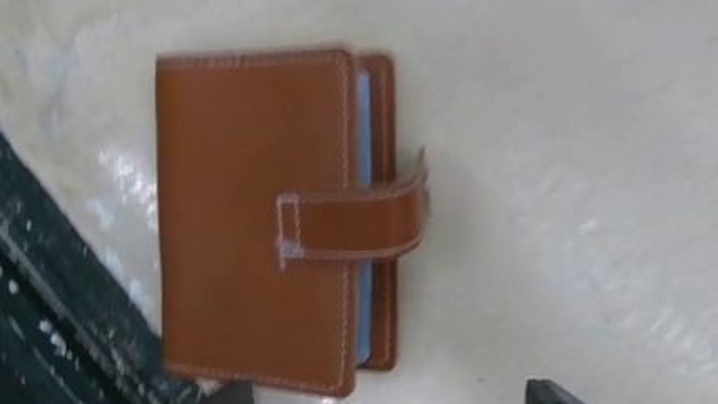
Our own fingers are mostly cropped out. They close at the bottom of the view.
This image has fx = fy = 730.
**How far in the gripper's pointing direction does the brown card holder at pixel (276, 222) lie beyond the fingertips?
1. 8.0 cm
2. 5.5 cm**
1.

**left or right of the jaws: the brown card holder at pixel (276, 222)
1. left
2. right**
1.

